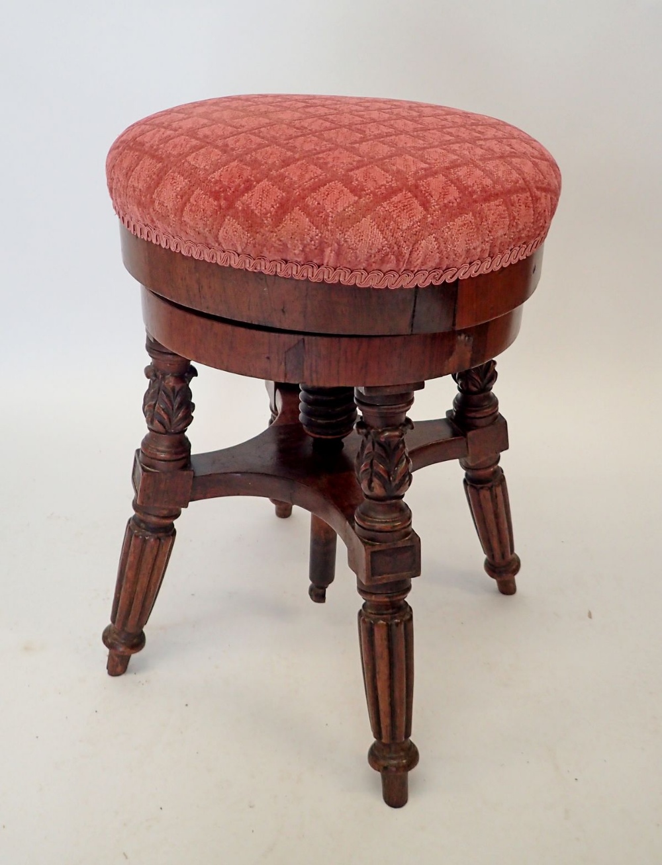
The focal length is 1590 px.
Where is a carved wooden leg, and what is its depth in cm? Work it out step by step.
Location: (382, 590)
Endpoints: (382, 389), (393, 805)
Apparent span = √((393 − 382)² + (805 − 389)²) = 416 px
Physical span ≈ 34.2 cm
Depth = focal length × physical span ÷ apparent span = 1590 × 34.2 ÷ 416 = 130.7 cm
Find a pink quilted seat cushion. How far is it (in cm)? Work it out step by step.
Location: (335, 188)
Endpoints: (110, 174), (557, 202)
Apparent span = √((557 − 110)² + (202 − 174)²) = 448 px
Physical span ≈ 33.4 cm
Depth = focal length × physical span ÷ apparent span = 1590 × 33.4 ÷ 448 = 118.5 cm
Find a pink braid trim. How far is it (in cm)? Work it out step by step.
Location: (326, 269)
Endpoints: (121, 221), (533, 252)
Apparent span = √((533 − 121)² + (252 − 221)²) = 413 px
Physical span ≈ 30.4 cm
Depth = focal length × physical span ÷ apparent span = 1590 × 30.4 ÷ 413 = 117.0 cm
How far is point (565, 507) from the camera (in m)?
1.77
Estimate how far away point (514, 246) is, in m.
1.20
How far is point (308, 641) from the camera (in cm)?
153.2
